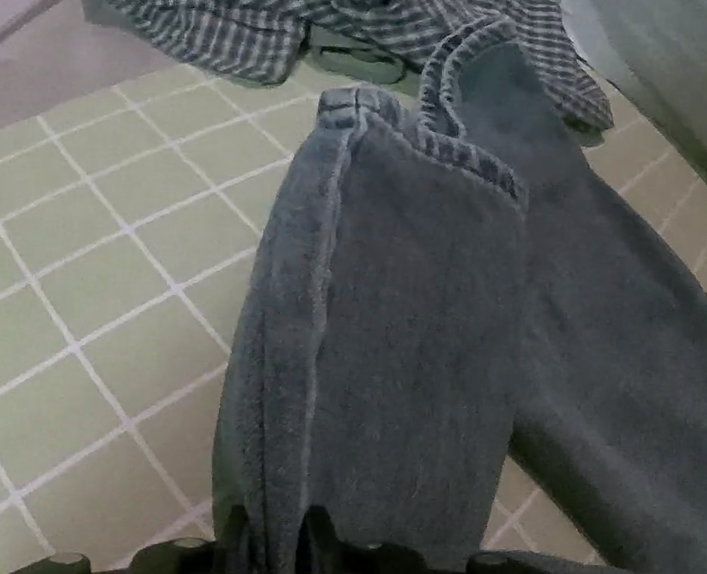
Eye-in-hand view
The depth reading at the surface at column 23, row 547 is 142mm.
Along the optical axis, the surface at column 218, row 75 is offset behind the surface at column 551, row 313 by 46mm.
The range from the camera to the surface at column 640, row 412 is 248mm.
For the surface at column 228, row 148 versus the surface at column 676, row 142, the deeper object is the surface at column 676, row 142.
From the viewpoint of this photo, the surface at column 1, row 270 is 197mm away.
